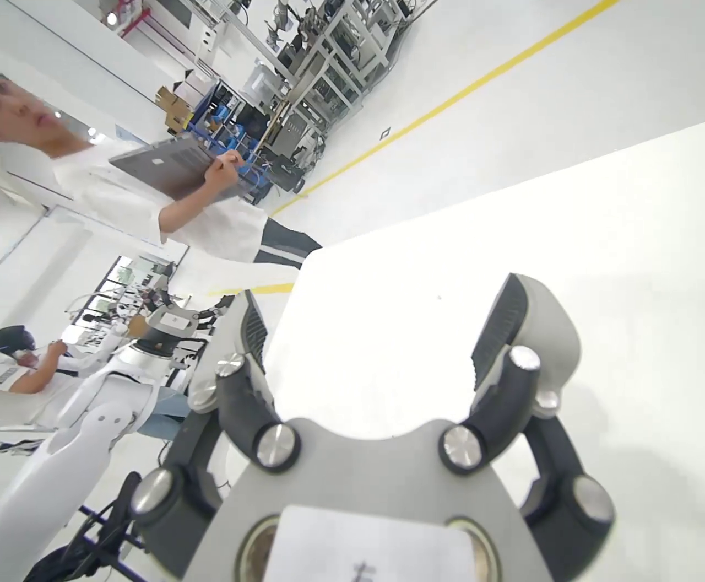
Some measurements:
(1) Pixel [340, 145] farther than pixel [506, 153] by in metres?
Solution: 2.04 m
(2) Which has the larger distance to the camera, pixel [308, 262] or pixel [398, 163]?
Solution: pixel [398, 163]
(3) Which is farther out, pixel [148, 258] or pixel [488, 133]?
Solution: pixel [148, 258]
(4) Depth reading at pixel [91, 28] in metres?
Solution: 3.46 m
(5) What's the length of the vector from pixel [398, 163] to pixel [340, 145] in metres?
Solution: 1.65 m
